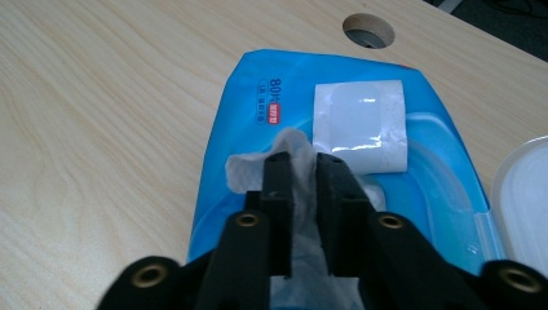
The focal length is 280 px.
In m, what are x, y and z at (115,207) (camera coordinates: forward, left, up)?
(0.167, 0.094, -0.031)

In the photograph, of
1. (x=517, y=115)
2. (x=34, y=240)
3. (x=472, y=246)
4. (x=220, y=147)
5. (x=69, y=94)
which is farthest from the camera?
(x=517, y=115)

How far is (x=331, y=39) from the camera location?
0.25 metres

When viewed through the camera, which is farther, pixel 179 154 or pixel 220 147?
pixel 179 154

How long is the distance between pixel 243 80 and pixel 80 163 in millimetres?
121

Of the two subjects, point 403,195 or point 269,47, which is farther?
point 269,47

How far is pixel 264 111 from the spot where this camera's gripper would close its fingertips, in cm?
3.5

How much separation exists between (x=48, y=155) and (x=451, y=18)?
14.41 inches

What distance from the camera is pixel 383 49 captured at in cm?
25.0

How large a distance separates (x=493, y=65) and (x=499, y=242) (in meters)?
0.22

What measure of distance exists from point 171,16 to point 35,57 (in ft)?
0.36

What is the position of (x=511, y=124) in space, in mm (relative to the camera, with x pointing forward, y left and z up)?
(221, -188, 24)

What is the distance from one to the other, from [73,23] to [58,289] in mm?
211

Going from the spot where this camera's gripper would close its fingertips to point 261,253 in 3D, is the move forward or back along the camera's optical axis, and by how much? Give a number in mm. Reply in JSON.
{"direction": "back", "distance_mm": 55}

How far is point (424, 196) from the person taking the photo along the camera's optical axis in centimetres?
11.0

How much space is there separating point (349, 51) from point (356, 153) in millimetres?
163

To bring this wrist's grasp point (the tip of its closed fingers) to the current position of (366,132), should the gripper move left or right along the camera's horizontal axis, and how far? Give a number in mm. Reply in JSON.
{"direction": "right", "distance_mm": 29}

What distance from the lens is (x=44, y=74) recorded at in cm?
20.9

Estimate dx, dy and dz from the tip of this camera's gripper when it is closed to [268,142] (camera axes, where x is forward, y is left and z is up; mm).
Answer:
(0, 11, 11)

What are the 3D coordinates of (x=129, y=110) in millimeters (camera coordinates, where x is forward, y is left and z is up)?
(199, 102, 32)

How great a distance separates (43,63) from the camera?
0.701 feet

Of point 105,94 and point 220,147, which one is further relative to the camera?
point 105,94

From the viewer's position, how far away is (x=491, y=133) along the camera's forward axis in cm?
21.5

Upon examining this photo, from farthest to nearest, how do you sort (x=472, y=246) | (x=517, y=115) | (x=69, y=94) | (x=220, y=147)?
(x=517, y=115) → (x=69, y=94) → (x=220, y=147) → (x=472, y=246)

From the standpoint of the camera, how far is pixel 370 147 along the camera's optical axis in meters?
0.11

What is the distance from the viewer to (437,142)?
116mm

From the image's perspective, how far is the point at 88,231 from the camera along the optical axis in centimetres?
15.9
